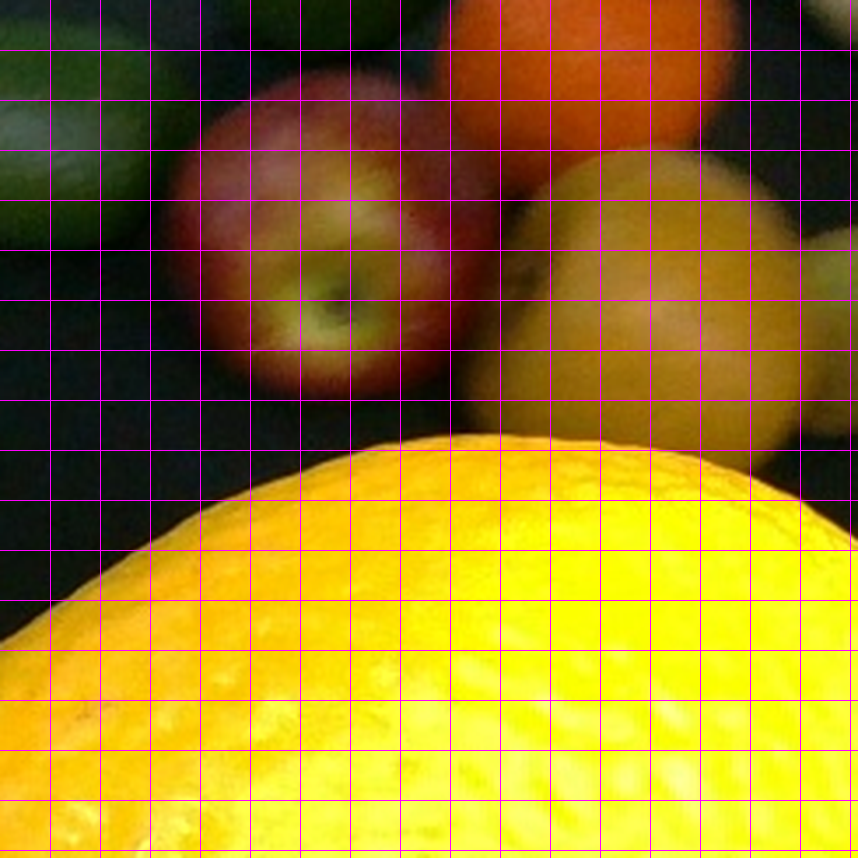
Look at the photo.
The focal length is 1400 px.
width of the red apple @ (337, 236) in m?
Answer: 0.08m
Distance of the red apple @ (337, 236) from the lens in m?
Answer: 0.32m
